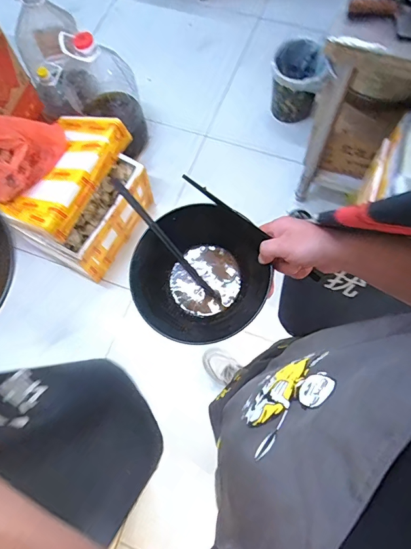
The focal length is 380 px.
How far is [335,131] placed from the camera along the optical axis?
1211 millimetres

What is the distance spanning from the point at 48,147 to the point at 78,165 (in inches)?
4.49

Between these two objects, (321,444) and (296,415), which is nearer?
(321,444)

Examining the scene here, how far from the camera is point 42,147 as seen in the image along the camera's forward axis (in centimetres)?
116.6

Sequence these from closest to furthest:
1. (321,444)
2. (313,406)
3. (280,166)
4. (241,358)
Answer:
1. (321,444)
2. (313,406)
3. (241,358)
4. (280,166)

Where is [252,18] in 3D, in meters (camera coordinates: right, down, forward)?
(0.243, -1.312, 1.933)

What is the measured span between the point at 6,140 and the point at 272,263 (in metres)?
0.921

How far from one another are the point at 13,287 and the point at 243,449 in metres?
1.277

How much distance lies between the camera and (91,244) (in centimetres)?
130.0

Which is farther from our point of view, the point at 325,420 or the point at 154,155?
the point at 154,155

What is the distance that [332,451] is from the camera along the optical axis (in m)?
0.255

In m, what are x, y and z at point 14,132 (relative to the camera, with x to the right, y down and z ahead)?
(-0.539, -0.402, 1.066)

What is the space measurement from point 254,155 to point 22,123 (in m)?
0.943

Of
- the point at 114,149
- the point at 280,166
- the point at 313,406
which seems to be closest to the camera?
the point at 313,406

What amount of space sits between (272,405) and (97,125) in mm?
1132

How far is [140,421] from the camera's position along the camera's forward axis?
67.4 cm

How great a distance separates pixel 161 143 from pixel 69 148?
1.901 feet

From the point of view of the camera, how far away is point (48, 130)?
3.820 ft

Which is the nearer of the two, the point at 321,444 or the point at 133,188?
the point at 321,444

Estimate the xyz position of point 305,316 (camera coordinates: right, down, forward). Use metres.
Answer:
(0.199, 0.083, 0.747)

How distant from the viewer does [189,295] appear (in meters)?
0.549

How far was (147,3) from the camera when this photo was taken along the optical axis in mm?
1961

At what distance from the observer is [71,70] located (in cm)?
142.1
